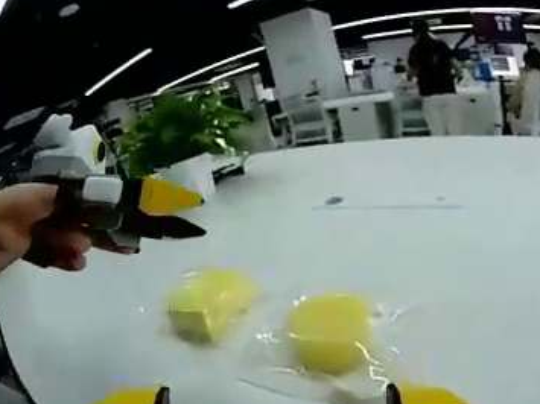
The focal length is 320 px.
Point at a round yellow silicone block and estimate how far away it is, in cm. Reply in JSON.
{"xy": [330, 333], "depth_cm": 26.9}
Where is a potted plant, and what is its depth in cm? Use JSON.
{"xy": [172, 140], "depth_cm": 77.3}
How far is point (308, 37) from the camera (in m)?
4.77
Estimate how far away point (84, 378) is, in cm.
33.5
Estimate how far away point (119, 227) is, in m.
0.27
